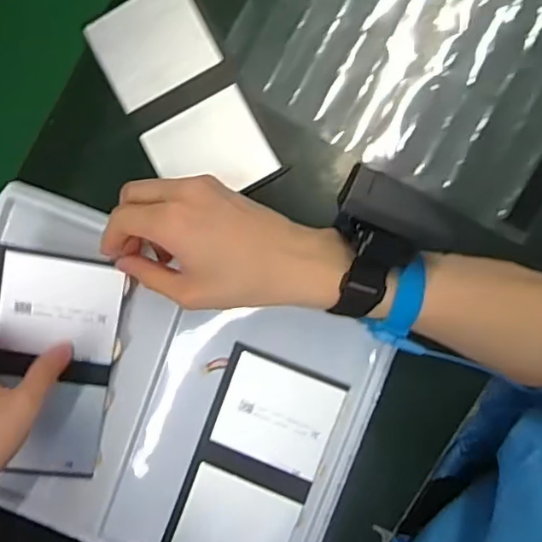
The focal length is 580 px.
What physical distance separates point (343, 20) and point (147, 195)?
19.9 cm

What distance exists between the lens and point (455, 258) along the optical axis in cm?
41.0

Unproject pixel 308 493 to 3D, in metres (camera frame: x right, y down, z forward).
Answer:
(0.028, 0.167, 0.435)

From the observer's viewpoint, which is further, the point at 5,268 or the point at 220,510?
the point at 220,510

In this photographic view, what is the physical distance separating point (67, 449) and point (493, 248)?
35.2 centimetres

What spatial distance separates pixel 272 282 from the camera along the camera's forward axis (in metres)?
0.359

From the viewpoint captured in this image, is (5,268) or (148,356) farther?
(148,356)

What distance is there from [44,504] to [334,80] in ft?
1.289

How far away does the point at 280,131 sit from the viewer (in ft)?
1.432

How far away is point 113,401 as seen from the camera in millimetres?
442

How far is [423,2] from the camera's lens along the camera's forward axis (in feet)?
1.368

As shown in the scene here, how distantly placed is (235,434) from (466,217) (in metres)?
0.236

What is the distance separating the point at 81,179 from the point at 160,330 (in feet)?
0.434

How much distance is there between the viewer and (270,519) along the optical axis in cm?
44.0

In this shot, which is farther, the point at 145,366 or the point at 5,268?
the point at 145,366

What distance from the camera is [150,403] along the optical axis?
17.45 inches

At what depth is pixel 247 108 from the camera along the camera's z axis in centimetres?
43.3

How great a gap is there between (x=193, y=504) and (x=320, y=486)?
0.326ft

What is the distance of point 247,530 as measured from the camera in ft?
1.454

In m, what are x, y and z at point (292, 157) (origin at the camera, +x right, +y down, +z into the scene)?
(0.016, -0.086, 0.437)

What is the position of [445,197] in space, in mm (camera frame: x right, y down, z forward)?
(125, -53, 420)
